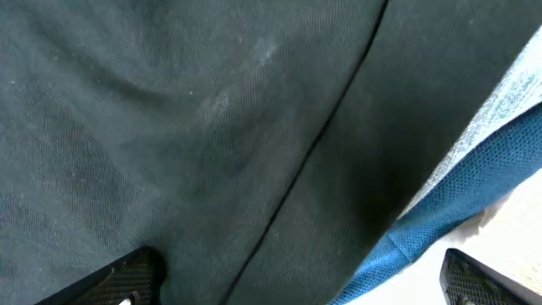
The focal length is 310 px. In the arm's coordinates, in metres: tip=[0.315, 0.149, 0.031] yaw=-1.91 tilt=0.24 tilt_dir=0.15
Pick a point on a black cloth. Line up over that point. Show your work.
Black cloth: pixel (234, 118)
Spot straight below the gripper: (297, 263)
Gap right in the picture ≈ -0.014 m
Gap up in the picture ≈ 0.046 m
Picture right, in the arm's axes = (cos(yaw), sin(yaw)) = (cos(-1.91), sin(-1.91)) = (-0.333, -0.943)
Picture up, in the arm's axes = (-sin(yaw), cos(yaw)) = (0.943, -0.333)
Move = gap right × picture right + gap up × picture up = -0.014 × (-0.333, -0.943) + 0.046 × (0.943, -0.333) = (0.048, -0.002) m
Target = tip + move = (0.315, 0.149) + (0.048, -0.002) = (0.363, 0.147) m
Distance to move = √(0.048² + (-0.002)²) = 0.048 m
Lined up to begin with (within 0.02 m)? 0.048 ≥ 0.02, so no
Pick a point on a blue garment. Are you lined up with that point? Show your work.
Blue garment: pixel (523, 144)
Spot straight below the gripper: (297, 263)
Gap right in the picture ≈ 0.066 m
Gap up in the picture ≈ 0.037 m
Picture right, in the arm's axes = (cos(yaw), sin(yaw)) = (cos(-1.91), sin(-1.91)) = (-0.333, -0.943)
Picture up, in the arm's axes = (-sin(yaw), cos(yaw)) = (0.943, -0.333)
Move = gap right × picture right + gap up × picture up = 0.066 × (-0.333, -0.943) + 0.037 × (0.943, -0.333) = (0.013, -0.075) m
Target = tip + move = (0.315, 0.149) + (0.013, -0.075) = (0.328, 0.074) m
Distance to move = √(0.013² + (-0.075)²) = 0.076 m
Lined up (within 0.02 m)? 0.076 ≥ 0.02, so no
